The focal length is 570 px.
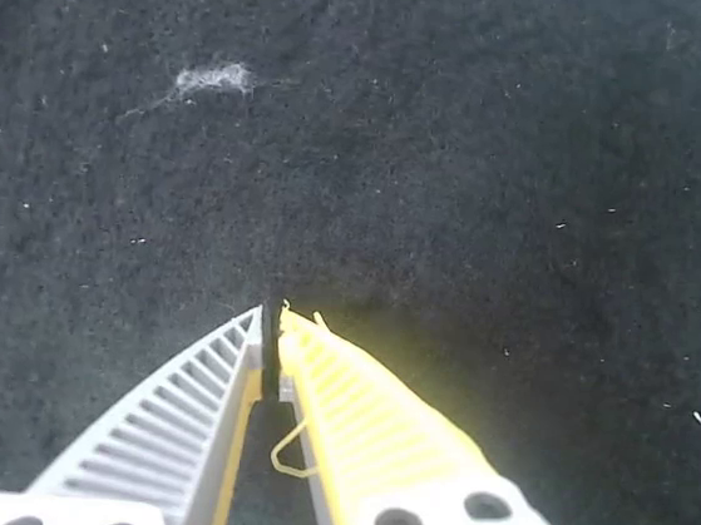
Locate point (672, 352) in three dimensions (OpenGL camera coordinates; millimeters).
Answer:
(79, -22, -146)

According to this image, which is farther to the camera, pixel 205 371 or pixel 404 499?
pixel 205 371

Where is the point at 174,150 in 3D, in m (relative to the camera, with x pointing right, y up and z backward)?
(-0.043, 0.027, -0.138)

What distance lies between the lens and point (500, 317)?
14.3cm

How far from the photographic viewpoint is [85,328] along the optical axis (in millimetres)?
135

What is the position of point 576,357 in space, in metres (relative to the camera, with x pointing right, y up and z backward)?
(0.055, -0.023, -0.144)

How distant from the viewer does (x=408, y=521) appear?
7.5 cm

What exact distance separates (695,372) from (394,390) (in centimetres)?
9.1

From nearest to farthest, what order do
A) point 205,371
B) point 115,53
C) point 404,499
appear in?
point 404,499 → point 205,371 → point 115,53

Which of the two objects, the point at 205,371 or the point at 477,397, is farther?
the point at 477,397

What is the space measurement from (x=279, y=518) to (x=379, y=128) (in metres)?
0.10

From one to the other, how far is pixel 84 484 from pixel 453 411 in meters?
0.09

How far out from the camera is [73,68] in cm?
13.7

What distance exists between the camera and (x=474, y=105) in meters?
0.14

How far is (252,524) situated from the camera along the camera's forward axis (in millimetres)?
136

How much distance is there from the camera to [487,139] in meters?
0.14

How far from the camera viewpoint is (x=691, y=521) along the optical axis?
0.14 meters

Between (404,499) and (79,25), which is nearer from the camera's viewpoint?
(404,499)

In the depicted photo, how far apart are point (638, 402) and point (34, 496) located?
132 mm

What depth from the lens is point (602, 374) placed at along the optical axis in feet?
0.47

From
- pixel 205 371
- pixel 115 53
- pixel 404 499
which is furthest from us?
pixel 115 53

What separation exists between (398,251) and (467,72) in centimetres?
4.9

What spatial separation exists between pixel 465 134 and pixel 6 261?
0.12 m
